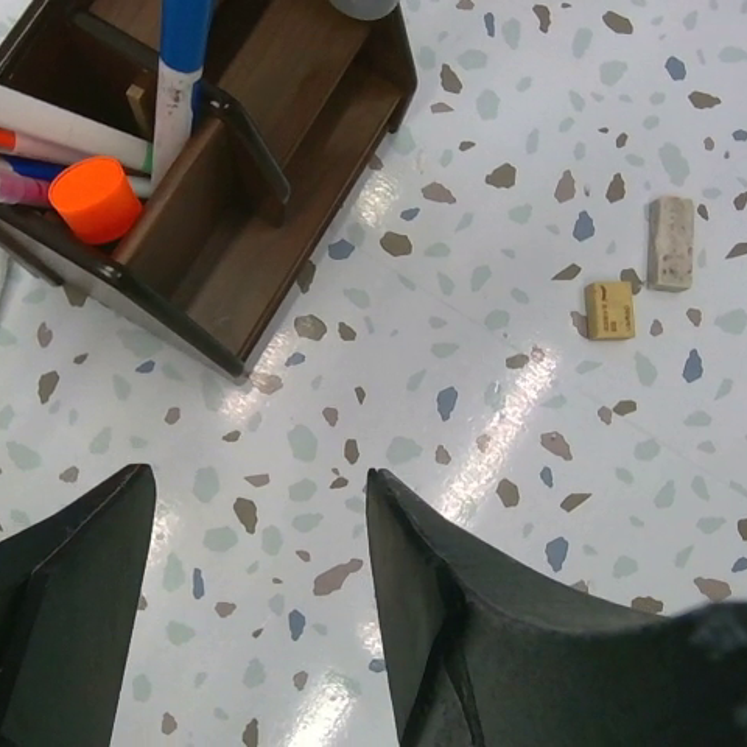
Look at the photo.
greater camera distance (the wooden organiser located at (x=221, y=241), the orange-capped highlighter located at (x=92, y=195)):
wooden organiser
gripper opening for the orange-capped highlighter located at (x=92, y=195) (metres):
0.025
